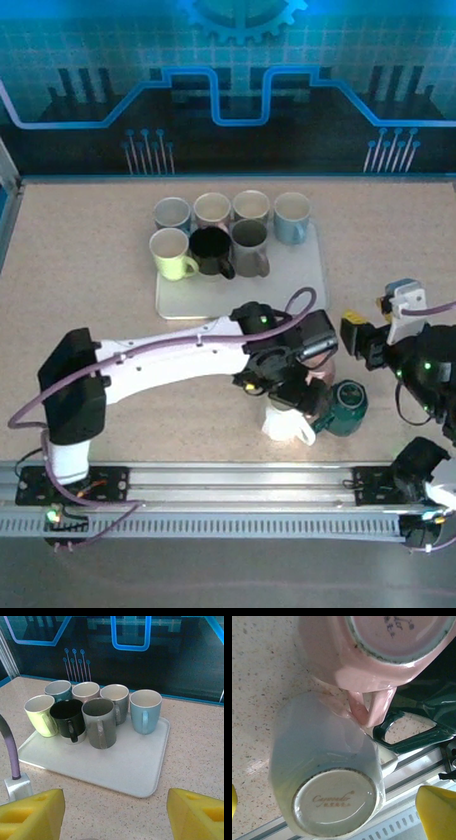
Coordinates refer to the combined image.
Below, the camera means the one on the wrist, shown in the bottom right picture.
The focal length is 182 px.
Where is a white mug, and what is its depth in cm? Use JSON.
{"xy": [323, 770], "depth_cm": 8.6}
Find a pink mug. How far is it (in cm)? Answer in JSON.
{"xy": [365, 648], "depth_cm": 7.0}
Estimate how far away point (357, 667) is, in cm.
7.4
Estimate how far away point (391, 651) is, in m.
0.072
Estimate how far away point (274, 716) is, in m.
0.186
